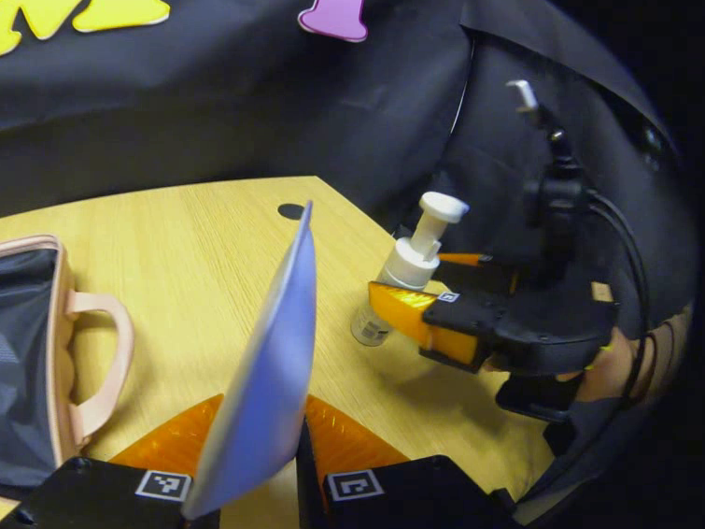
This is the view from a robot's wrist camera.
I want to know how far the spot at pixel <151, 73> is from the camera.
approx. 273 mm
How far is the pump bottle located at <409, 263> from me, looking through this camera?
approx. 259 mm
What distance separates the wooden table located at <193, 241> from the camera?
approx. 353 mm
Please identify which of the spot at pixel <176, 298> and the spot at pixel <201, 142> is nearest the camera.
the spot at pixel <176, 298>
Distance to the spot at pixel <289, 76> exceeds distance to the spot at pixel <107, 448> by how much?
approx. 293 mm
